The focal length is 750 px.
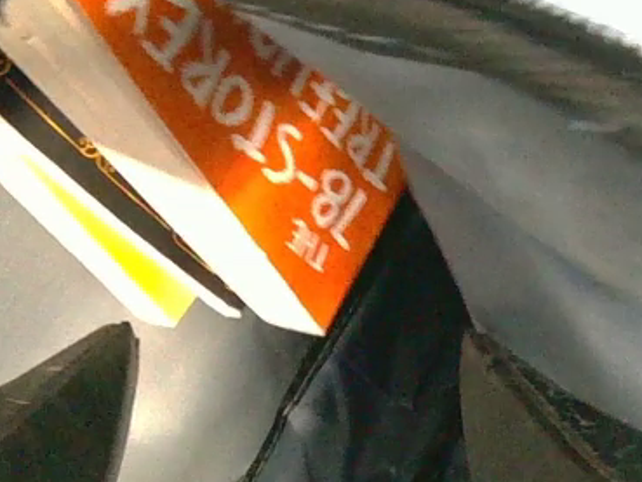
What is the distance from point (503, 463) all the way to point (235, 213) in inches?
3.67

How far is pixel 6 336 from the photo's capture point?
0.727 ft

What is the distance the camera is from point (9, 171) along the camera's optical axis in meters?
0.206

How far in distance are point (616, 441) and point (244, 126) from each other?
4.56 inches

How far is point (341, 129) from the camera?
20.6 cm

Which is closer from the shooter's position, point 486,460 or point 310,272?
point 486,460

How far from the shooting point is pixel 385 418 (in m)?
0.337

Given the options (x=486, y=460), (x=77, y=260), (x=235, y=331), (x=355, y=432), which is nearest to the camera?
(x=486, y=460)

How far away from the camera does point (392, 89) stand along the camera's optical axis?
0.337ft

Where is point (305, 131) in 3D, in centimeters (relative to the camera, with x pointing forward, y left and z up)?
(19.5, 0.4, 2.8)

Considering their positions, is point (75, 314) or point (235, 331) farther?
point (235, 331)

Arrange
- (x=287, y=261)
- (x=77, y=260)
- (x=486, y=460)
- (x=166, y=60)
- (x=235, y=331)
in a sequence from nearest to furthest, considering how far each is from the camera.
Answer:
(x=486, y=460)
(x=166, y=60)
(x=287, y=261)
(x=77, y=260)
(x=235, y=331)

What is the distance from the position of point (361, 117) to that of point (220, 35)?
0.191ft

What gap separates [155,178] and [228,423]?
138 millimetres

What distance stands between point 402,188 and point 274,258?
0.061 metres

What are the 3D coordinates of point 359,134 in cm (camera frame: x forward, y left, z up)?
(21.3, -1.1, 3.0)

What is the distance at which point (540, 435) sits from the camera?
0.300ft

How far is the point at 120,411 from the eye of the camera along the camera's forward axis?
0.443 ft

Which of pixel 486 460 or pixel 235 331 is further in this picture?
pixel 235 331

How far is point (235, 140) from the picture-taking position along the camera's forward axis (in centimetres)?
17.6

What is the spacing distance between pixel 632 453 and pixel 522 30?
5.0 cm

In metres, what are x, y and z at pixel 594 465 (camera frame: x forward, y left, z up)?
(0.080, -0.029, -0.024)

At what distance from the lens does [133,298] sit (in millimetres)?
240
